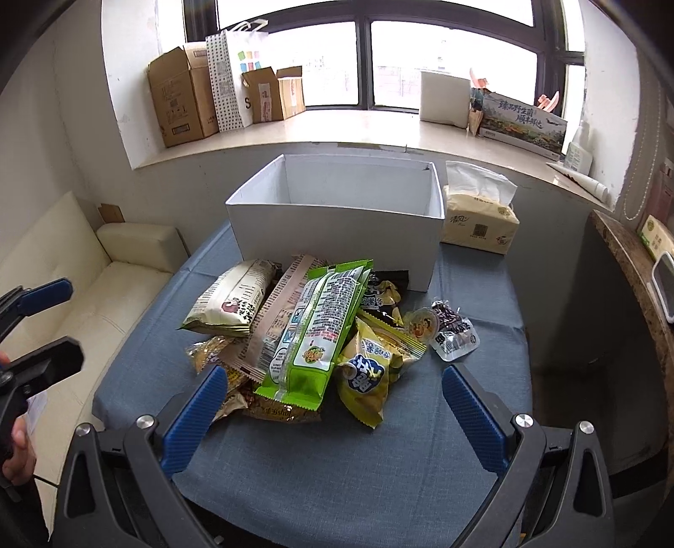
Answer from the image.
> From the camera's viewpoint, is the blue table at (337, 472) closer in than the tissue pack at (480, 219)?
yep
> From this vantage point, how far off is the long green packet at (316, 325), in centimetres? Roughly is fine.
The distance between the lens and the long green packet at (316, 325) is 23 centimetres.
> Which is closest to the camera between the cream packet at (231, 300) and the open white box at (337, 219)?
Looking at the cream packet at (231, 300) and the open white box at (337, 219), the camera sits closer to the cream packet.
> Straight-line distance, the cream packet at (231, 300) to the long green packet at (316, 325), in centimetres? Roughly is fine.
The cream packet at (231, 300) and the long green packet at (316, 325) sit about 9 centimetres from each other.
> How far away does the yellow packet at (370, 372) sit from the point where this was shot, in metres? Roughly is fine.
Relative to the camera, the yellow packet at (370, 372) sits at a depth of 0.22 metres.
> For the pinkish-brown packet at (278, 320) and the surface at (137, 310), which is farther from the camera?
Between the pinkish-brown packet at (278, 320) and the surface at (137, 310), the more distant from the lens is the surface at (137, 310).
